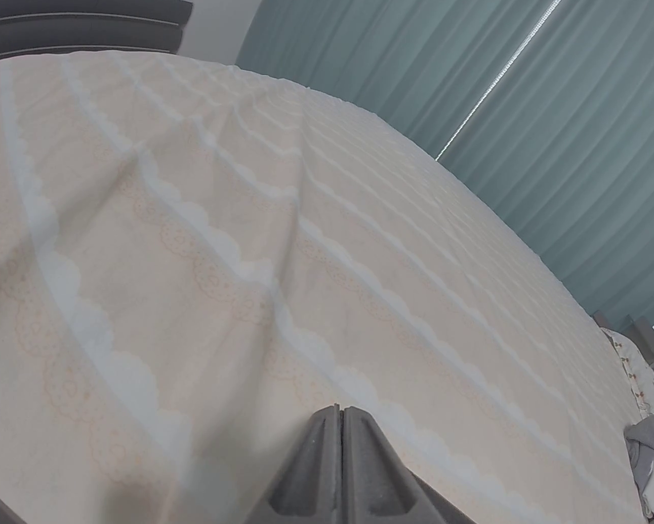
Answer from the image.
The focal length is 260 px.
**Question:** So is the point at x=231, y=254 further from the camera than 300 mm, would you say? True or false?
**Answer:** false

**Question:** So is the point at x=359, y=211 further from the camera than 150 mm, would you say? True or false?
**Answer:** true

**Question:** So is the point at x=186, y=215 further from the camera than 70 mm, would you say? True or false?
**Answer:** true

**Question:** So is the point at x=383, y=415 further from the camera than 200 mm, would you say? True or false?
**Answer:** false

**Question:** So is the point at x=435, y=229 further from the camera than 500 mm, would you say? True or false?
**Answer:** false

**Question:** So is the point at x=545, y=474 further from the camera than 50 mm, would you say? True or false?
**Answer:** true

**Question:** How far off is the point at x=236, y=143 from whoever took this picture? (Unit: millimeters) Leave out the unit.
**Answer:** 233

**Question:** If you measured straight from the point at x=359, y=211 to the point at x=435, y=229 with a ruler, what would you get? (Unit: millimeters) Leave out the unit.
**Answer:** 142

